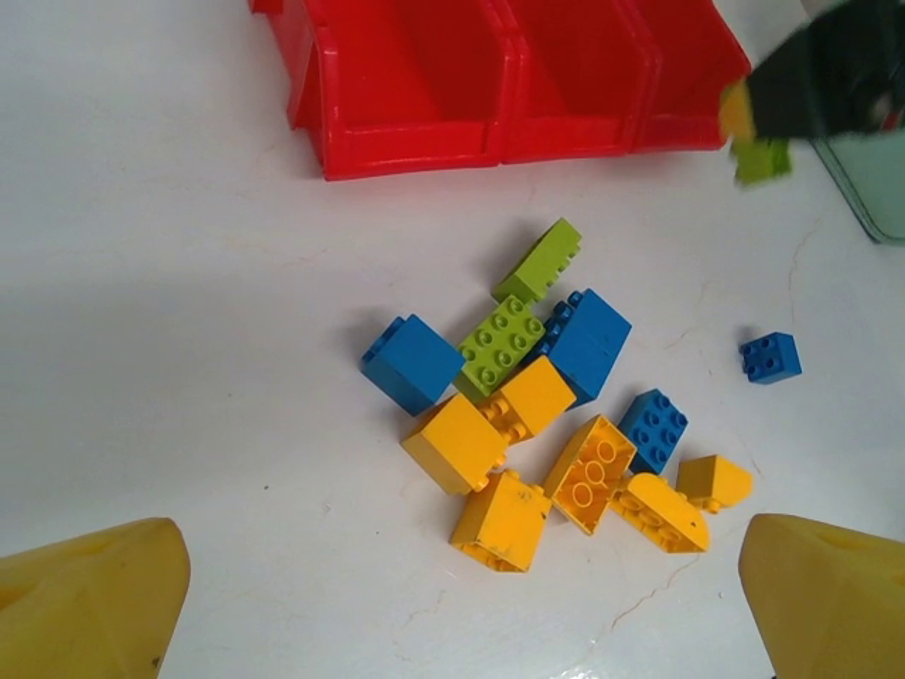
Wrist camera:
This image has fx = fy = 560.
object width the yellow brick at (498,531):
4.1 cm.
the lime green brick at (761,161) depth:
32.7 cm.
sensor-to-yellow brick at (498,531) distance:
26.8 cm.
